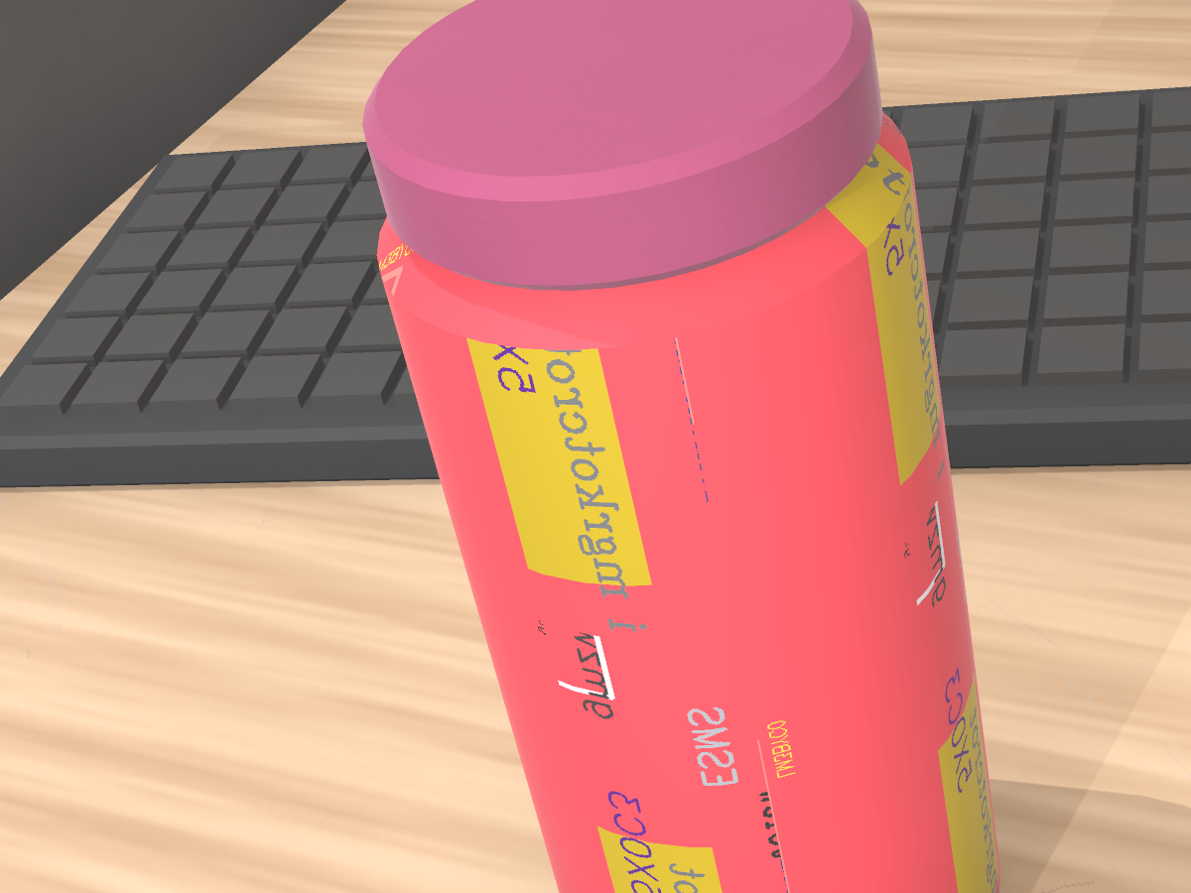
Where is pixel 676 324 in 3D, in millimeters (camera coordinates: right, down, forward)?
(9, -14, 253)

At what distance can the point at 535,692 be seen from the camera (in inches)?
11.73

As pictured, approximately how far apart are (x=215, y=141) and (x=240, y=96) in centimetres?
2.7

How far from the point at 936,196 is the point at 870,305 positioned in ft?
0.77

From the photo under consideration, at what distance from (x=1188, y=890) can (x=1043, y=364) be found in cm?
12.3

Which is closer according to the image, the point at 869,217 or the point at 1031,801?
the point at 869,217

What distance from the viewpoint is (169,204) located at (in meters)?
0.56

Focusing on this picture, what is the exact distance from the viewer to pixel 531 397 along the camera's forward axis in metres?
0.26

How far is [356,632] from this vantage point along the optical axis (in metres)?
0.43

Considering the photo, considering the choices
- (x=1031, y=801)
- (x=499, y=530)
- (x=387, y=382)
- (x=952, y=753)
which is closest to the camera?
(x=499, y=530)

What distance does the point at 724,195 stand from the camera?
24.8 cm

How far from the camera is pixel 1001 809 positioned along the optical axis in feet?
1.19

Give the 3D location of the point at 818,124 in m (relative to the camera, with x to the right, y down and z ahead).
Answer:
(0.025, -0.036, 0.251)

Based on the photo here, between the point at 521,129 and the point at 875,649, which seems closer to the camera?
the point at 521,129

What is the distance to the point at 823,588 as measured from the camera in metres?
0.28

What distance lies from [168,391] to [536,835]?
0.516 feet

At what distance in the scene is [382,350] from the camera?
19.18 inches

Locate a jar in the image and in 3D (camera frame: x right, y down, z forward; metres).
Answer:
[692,438], at (0.011, -0.001, 0.260)
